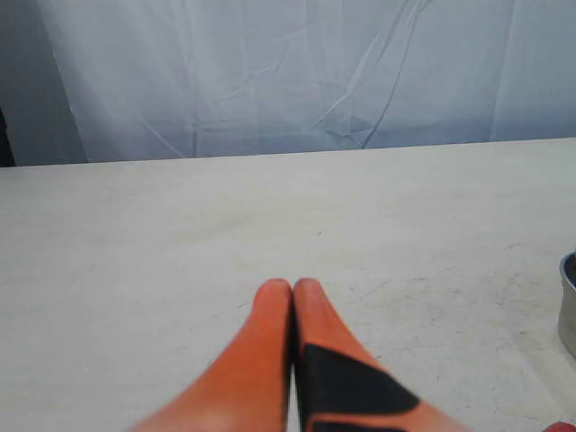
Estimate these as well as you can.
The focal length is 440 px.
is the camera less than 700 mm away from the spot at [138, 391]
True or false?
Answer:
true
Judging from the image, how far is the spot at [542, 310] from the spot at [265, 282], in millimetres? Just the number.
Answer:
245
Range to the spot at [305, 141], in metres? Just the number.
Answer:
0.750
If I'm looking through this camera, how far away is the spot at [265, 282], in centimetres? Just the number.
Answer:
42.6
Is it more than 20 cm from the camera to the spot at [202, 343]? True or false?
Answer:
true
